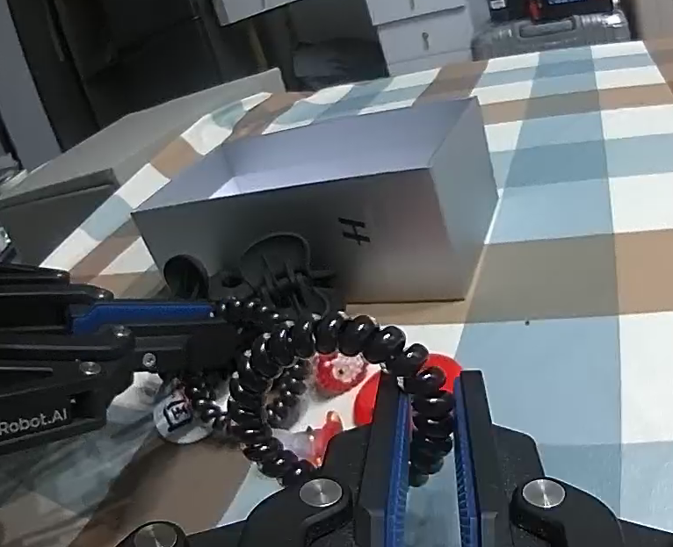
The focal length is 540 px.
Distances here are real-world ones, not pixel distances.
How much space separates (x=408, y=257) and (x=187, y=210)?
0.120 metres

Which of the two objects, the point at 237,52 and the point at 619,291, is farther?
the point at 237,52

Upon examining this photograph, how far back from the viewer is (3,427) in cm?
11.8

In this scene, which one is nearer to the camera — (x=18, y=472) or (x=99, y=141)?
(x=18, y=472)

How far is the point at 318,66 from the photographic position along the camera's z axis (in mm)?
2068

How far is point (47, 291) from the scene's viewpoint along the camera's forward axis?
19.1 centimetres

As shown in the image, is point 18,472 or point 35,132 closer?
point 18,472

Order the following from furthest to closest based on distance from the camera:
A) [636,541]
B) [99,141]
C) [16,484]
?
[99,141], [16,484], [636,541]

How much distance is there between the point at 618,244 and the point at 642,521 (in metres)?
0.143

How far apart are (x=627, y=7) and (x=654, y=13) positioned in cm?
12.3

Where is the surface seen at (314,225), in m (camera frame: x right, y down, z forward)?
(-0.010, -0.021, 0.241)

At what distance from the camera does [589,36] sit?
1.268 metres

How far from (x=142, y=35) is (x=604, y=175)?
2248mm

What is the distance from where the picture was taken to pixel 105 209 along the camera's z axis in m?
0.531

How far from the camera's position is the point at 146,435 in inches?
8.96

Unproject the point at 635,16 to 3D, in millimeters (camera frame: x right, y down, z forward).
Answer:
(893, -797, 1341)

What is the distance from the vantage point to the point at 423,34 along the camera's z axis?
1697mm

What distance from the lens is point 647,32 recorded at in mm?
1337

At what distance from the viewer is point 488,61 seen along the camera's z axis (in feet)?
2.014

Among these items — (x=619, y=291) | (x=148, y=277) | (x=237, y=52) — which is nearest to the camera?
(x=619, y=291)

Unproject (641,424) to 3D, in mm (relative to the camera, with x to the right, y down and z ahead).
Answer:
(93, 49, 145)

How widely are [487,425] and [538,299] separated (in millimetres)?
135

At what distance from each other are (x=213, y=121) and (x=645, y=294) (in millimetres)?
595
